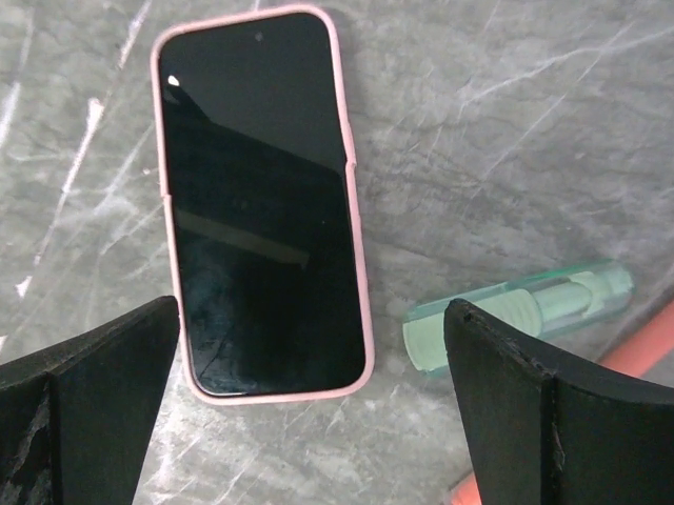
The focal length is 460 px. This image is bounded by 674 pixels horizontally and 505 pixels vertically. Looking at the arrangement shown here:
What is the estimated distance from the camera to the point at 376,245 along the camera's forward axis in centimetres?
18.4

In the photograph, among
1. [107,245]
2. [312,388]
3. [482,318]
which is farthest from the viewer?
[107,245]

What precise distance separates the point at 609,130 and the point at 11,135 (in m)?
0.251

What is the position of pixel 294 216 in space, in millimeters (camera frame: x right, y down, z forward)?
(-16, -14, 174)

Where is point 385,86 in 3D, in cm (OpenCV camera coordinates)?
(2.0, -6.7, 18.4)

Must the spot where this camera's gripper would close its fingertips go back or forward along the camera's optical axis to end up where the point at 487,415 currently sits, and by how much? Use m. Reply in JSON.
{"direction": "back", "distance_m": 0.040}

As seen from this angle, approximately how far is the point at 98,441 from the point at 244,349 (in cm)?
8.1

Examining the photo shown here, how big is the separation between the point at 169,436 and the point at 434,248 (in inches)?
5.33

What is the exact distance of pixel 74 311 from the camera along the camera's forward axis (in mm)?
195

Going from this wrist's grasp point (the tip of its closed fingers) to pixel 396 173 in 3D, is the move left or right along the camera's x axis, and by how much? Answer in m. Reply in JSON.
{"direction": "right", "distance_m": 0.032}

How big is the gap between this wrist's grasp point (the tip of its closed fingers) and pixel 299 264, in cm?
2.9

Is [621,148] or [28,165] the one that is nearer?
[621,148]

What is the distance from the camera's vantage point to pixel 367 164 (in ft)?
0.605

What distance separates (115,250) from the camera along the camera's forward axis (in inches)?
7.62

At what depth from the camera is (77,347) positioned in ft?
0.320

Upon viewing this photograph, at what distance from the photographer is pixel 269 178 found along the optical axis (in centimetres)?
17.5

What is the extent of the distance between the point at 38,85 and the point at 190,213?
9.6 cm

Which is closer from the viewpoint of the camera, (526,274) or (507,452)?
(507,452)

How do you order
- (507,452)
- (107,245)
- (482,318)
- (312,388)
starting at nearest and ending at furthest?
(507,452) < (482,318) < (312,388) < (107,245)

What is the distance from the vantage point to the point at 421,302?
0.182 meters

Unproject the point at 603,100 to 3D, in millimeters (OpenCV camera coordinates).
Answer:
(103, -59, 176)

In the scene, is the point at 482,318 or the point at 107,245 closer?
the point at 482,318

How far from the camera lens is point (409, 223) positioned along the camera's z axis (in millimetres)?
183

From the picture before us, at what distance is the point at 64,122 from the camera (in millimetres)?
196

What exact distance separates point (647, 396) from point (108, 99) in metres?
0.211

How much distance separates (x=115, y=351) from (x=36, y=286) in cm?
12.3

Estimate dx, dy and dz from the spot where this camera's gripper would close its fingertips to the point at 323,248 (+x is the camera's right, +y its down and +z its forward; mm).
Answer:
(4, -19, 24)
